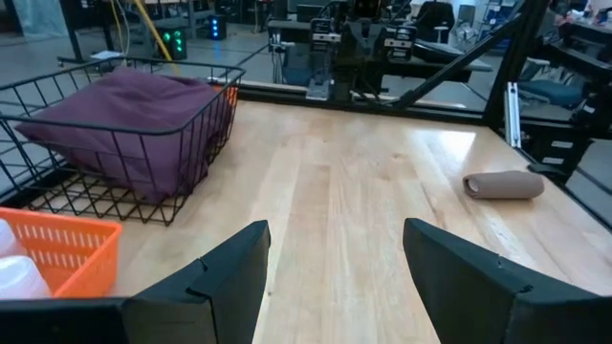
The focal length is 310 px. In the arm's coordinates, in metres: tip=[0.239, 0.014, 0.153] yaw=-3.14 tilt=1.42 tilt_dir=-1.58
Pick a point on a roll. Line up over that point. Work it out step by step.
Roll: at (511, 184)
Going straight down, the gripper lands: below the image
Offset right in the image ≈ 0.287 m
Offset up in the image ≈ 0.291 m
Image right, in the arm's axes = (cos(yaw), sin(yaw)) = (cos(-3.14), sin(-3.14)) = (-1.000, -0.002)
Image up, in the arm's axes = (-sin(yaw), cos(yaw)) = (0.002, -1.000)
Move = offset right · image right + offset up · image up = 0.287 · (-1.000, -0.002) + 0.291 · (0.002, -1.000) = (-0.286, -0.292) m
New position = tip + move = (0.239, 0.014) + (-0.286, -0.292) = (-0.047, -0.278) m
Length of the move = √((-0.286)² + (-0.292)²) = 0.409 m
Already lined up (within 0.02 m)? 0.409 ≥ 0.02, so no
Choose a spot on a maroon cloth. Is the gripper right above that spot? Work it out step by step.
Maroon cloth: at (137, 100)
Going straight down, the gripper lands: below the image
Offset right in the image ≈ -0.242 m
Offset up in the image ≈ 0.330 m
Image right, in the arm's axes = (cos(yaw), sin(yaw)) = (cos(-3.14), sin(-3.14)) = (-1.000, -0.002)
Image up, in the arm's axes = (-sin(yaw), cos(yaw)) = (0.002, -1.000)
Move = offset right · image right + offset up · image up = -0.242 · (-1.000, -0.002) + 0.330 · (0.002, -1.000) = (0.243, -0.330) m
New position = tip + move = (0.239, 0.014) + (0.243, -0.330) = (0.482, -0.316) m
Length of the move = √(0.243² + (-0.330)²) = 0.410 m
Lined up (within 0.02 m)? 0.410 ≥ 0.02, so no
